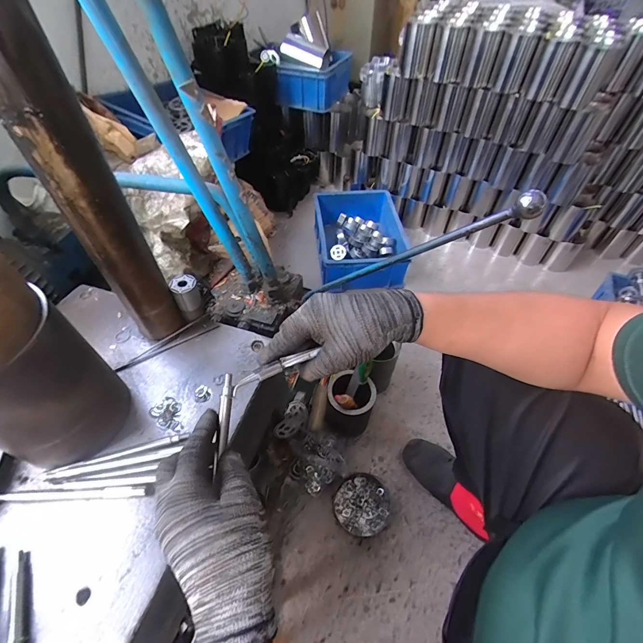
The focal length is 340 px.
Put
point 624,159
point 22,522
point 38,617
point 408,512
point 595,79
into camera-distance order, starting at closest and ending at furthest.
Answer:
1. point 38,617
2. point 22,522
3. point 408,512
4. point 595,79
5. point 624,159

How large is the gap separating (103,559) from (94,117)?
2.838ft

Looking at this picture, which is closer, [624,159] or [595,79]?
[595,79]

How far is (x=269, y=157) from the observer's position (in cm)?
140.6

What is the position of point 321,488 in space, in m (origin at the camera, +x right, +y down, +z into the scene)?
(-0.001, 0.377, 0.778)

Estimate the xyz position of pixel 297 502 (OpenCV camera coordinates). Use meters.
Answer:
(-0.054, 0.408, 0.778)

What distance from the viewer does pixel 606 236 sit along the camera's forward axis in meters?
1.251

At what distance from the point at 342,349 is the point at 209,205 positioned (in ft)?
1.175

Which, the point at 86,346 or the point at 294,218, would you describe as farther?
the point at 294,218

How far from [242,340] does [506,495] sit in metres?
0.426

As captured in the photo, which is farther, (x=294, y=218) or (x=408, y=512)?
(x=294, y=218)

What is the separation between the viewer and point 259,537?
0.266 meters

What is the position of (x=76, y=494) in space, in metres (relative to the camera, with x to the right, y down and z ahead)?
(-0.277, 0.195, 0.388)

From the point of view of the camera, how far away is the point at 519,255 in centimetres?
130.7

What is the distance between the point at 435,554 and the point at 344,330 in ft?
2.152

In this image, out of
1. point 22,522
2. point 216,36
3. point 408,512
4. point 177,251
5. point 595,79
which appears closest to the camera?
point 22,522

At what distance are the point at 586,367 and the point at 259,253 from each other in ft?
1.606

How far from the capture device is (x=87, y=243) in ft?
1.280

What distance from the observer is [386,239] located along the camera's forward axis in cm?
120.4

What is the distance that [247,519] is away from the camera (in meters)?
0.267

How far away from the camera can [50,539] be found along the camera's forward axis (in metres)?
0.364

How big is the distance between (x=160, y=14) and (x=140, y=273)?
0.924ft

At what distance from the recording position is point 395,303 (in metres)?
0.356
